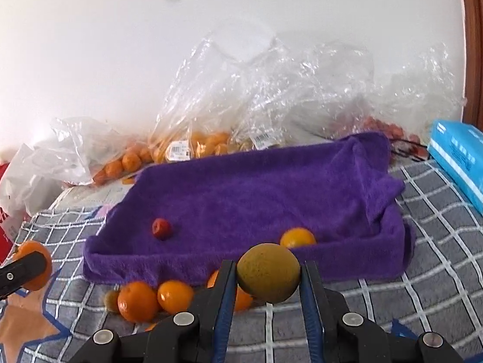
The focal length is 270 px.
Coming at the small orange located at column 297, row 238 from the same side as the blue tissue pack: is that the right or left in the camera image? Right
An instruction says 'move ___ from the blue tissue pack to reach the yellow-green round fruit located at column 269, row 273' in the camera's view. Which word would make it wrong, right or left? Right
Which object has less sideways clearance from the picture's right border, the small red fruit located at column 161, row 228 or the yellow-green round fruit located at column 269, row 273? The yellow-green round fruit
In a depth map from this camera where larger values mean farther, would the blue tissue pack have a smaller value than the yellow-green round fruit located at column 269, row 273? No
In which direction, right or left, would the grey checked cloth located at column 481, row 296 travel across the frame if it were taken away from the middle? Right
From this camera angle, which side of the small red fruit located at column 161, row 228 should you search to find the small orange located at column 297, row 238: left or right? Right
